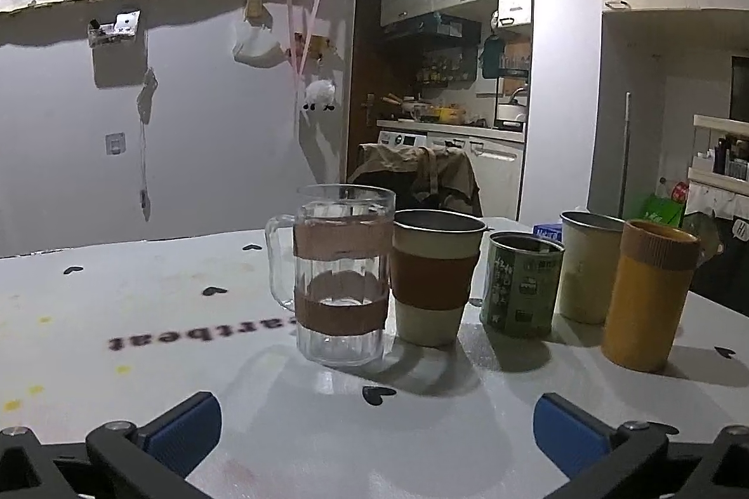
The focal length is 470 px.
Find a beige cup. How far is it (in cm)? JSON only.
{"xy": [436, 245], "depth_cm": 35.3}
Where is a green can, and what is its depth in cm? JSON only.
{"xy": [524, 265], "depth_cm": 39.2}
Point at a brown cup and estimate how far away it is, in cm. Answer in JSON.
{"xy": [658, 259], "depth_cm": 32.2}
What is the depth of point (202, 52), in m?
1.07
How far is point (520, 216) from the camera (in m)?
2.14
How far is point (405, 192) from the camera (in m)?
1.43
